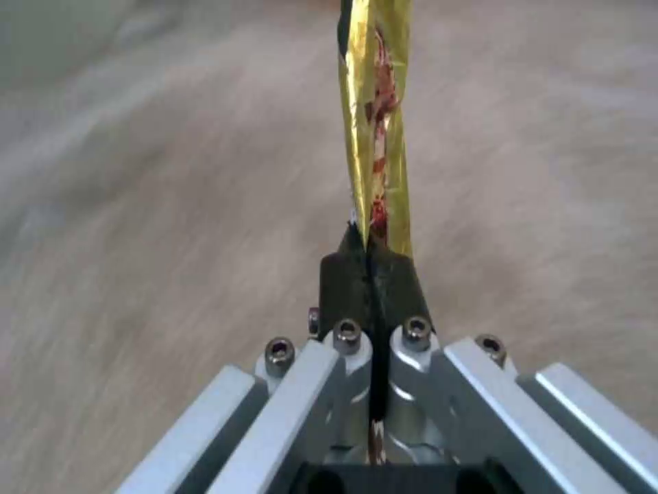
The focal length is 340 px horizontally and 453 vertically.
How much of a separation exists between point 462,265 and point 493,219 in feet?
0.18

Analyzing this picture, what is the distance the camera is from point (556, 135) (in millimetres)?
372

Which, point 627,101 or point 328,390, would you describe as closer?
point 328,390

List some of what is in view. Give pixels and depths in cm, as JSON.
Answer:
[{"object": "gold wrapper", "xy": [378, 130], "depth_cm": 13.7}]

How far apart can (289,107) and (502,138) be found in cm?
25.6

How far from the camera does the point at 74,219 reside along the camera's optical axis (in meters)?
0.33

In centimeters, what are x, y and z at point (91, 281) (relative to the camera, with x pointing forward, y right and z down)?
(28.1, -20.0, 2.1)

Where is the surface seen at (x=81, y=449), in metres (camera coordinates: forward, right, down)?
(0.203, -0.151, 0.091)

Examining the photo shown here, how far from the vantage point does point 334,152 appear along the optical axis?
0.37 meters

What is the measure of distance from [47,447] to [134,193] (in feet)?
0.65

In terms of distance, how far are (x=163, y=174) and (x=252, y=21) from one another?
14.96 inches

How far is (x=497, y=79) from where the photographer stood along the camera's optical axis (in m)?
0.45

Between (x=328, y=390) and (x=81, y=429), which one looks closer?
(x=328, y=390)

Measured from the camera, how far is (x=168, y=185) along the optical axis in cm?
35.3

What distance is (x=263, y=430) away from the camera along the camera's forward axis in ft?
0.21

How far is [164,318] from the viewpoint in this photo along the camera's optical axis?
0.835ft

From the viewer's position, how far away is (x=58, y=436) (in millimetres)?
208

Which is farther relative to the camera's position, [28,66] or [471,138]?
[28,66]
